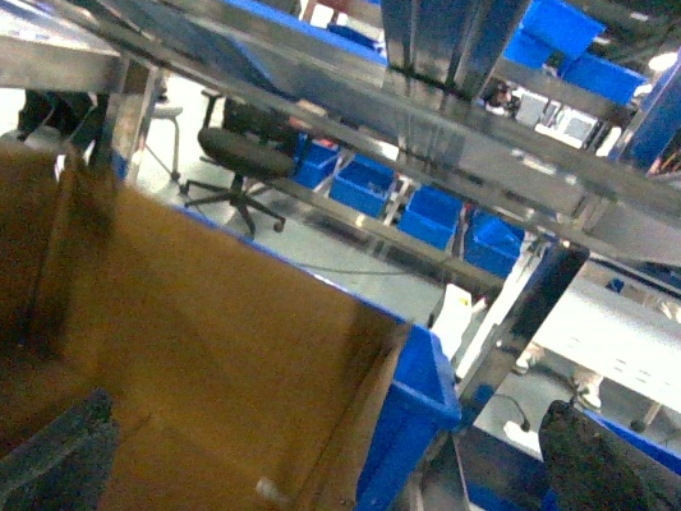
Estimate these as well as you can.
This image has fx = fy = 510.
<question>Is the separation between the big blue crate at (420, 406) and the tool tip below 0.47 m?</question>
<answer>Yes.</answer>
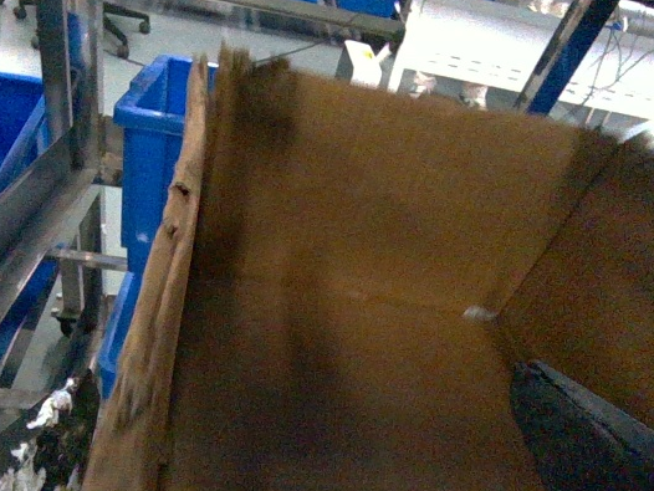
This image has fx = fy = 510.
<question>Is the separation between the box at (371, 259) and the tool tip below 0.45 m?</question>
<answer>Yes.</answer>
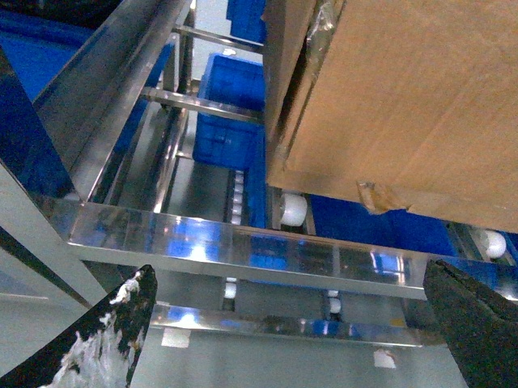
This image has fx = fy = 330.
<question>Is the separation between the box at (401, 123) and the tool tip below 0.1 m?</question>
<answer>No.</answer>
